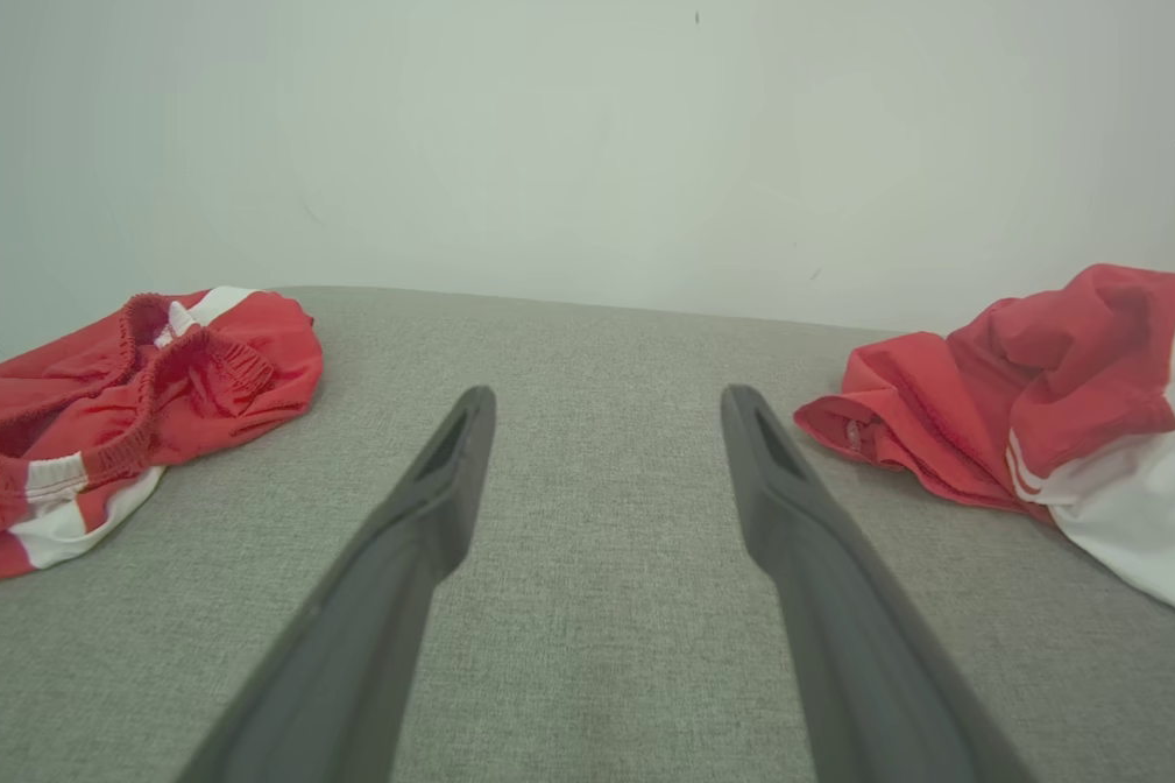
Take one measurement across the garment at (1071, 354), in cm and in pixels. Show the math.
Physical size ≈ 13.8 cm
Edge pixels: (1001, 508), (1112, 266)
Size in pixels = sqrt((1112 - 1001)^2 + (508 - 266)^2) = 266 px
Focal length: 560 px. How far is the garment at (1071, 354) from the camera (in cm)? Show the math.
Depth = focal length * physical size / size in pixels = 560 * 13.8 / 266 = 29.1 cm
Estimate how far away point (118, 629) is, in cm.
20.2
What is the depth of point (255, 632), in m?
0.21
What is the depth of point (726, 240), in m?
0.65
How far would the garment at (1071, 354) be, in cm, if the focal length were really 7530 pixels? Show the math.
Depth = focal length * physical size / size in pixels = 7530 * 13.8 / 266 = 390.7 cm
